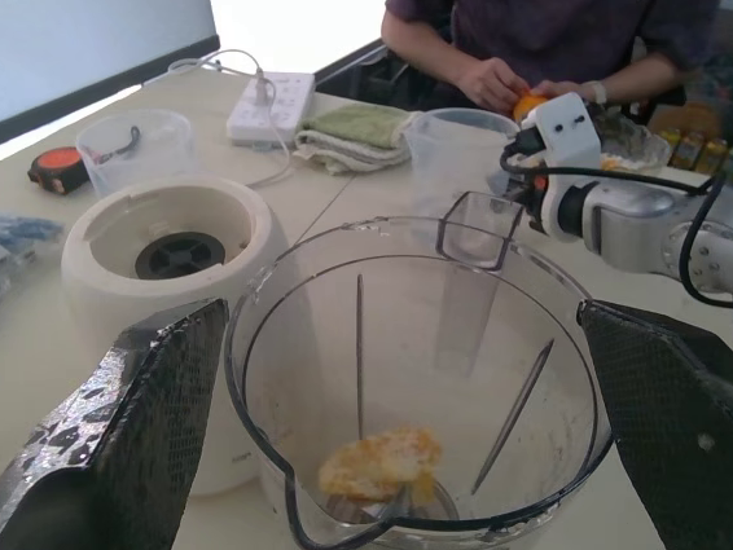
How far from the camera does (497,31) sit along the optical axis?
93.8 cm

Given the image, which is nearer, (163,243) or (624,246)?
(163,243)

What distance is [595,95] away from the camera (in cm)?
90.4

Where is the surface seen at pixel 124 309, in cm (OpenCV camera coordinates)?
(-10.9, 1.6, 22.7)

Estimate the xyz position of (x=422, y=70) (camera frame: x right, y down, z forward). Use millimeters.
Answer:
(111, -409, 1022)

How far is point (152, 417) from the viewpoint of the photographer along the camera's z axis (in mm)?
64

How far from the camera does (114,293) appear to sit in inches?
8.90

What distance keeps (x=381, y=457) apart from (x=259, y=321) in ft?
0.44

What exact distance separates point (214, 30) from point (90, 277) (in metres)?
0.97

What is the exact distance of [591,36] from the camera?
0.91m

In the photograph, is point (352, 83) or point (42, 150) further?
point (352, 83)

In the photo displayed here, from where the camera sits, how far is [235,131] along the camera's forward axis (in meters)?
0.62

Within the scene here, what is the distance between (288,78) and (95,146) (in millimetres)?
367

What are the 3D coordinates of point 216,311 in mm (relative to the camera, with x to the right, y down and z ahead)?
(-28, 7, 94)

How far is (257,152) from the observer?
0.62 meters

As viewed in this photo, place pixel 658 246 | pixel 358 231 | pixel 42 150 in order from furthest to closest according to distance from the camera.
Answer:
pixel 42 150 > pixel 658 246 > pixel 358 231

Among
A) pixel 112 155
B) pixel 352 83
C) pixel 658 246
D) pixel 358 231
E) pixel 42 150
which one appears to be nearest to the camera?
pixel 358 231

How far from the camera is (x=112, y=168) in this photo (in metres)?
0.40

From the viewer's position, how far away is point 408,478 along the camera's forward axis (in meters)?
0.28

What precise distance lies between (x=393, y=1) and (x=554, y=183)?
768mm

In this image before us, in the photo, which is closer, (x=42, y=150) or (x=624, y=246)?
(x=624, y=246)

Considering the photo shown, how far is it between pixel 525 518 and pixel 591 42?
987mm

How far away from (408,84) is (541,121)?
0.73 metres
